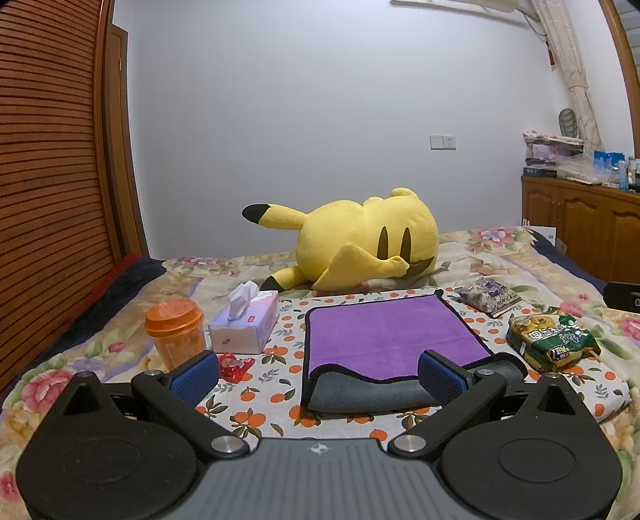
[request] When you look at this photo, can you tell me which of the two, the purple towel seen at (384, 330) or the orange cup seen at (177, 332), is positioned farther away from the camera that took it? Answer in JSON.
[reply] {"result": "purple towel"}
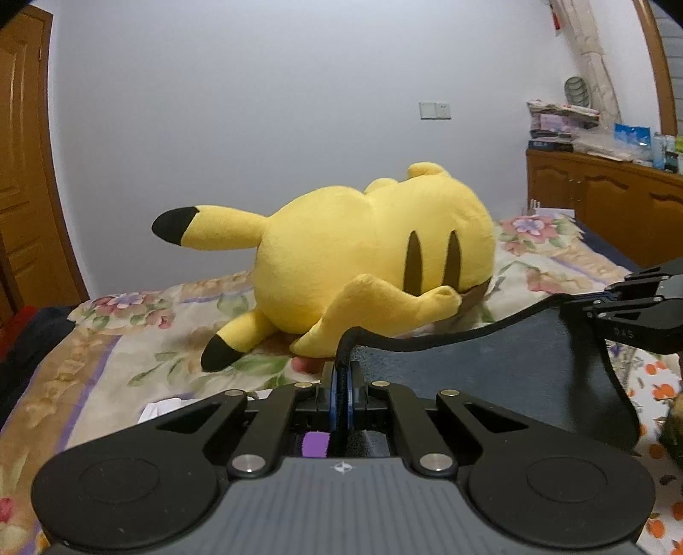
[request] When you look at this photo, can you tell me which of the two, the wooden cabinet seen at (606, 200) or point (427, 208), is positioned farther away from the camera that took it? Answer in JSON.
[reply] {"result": "wooden cabinet seen at (606, 200)"}
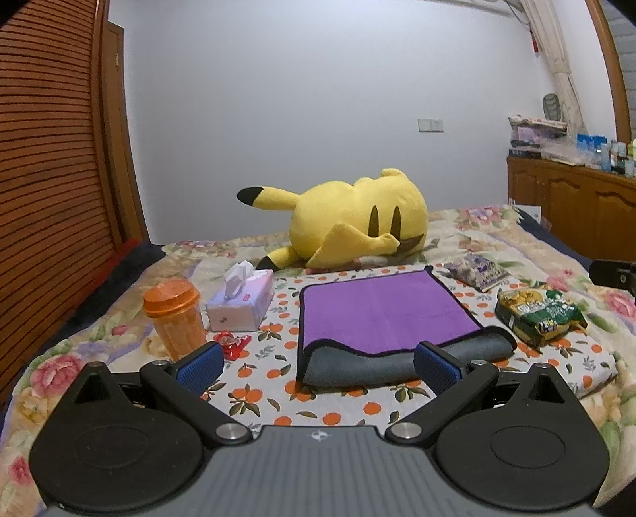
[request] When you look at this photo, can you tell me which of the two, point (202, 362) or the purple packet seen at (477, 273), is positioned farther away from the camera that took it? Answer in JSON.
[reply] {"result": "purple packet seen at (477, 273)"}
